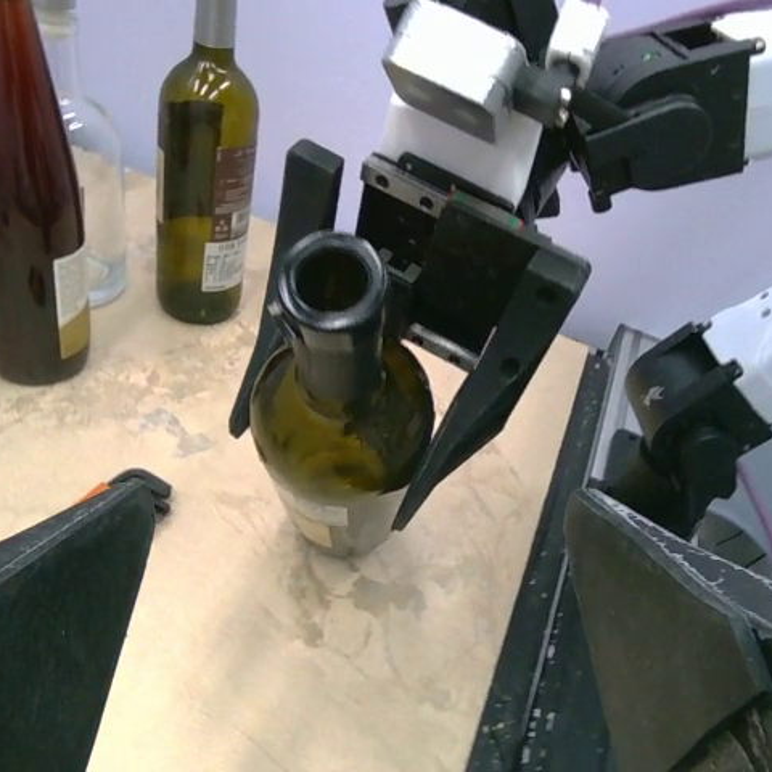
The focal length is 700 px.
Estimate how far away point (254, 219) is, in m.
0.801
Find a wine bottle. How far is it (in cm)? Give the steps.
Location: (209, 103)
Endpoints: (157, 161), (252, 162)
Span in the image = √((252 - 157)² + (162 - 161)²) = 95 px
Physical span ≈ 7.2 cm
Distance = focal length × physical span / span in the image = 700 × 7.2 / 95 = 53.1 cm
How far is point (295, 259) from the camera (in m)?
0.183
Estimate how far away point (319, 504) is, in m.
0.285
